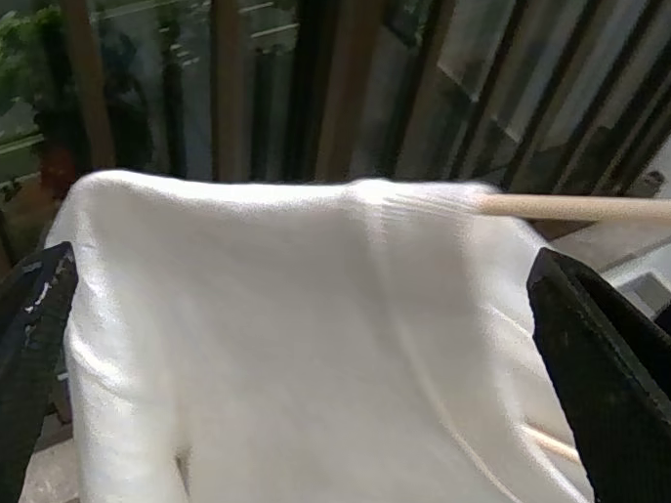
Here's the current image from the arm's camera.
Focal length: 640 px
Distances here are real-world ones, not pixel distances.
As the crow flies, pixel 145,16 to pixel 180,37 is 43mm.
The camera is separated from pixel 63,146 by 608mm.
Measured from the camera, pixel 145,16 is 558mm away.
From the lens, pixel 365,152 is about 852mm away.
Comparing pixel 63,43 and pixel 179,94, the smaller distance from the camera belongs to pixel 63,43.
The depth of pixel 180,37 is 593mm.
